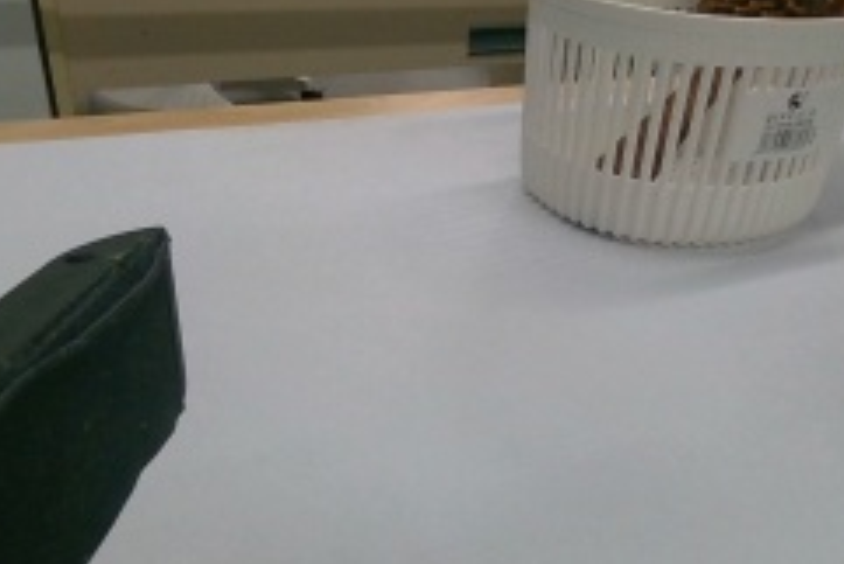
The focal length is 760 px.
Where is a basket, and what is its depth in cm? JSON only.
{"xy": [688, 106], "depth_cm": 30.0}
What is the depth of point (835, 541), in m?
0.192
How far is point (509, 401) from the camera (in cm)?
23.4
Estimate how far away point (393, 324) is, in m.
0.268
